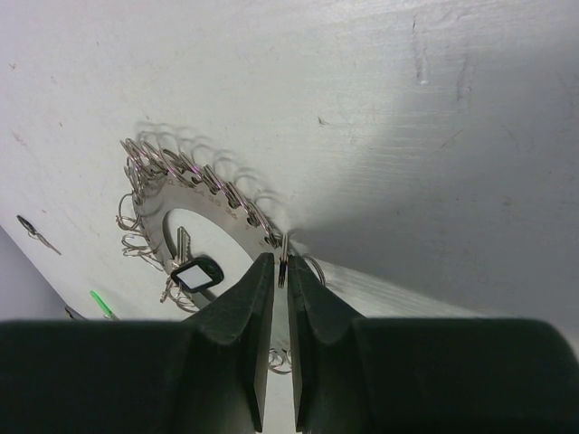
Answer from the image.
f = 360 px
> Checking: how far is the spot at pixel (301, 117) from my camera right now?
Roughly 113 millimeters
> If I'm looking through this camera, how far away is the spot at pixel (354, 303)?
Roughly 156 millimeters
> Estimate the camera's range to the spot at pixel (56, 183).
Roughly 314 millimeters
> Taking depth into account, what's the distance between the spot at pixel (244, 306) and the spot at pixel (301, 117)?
Roughly 61 millimeters
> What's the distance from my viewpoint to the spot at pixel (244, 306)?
Roughly 88 millimeters
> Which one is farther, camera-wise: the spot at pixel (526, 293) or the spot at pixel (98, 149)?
The spot at pixel (98, 149)
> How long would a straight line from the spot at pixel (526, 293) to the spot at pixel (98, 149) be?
Roughly 229 millimeters
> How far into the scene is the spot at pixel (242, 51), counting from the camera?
Roughly 112 millimeters
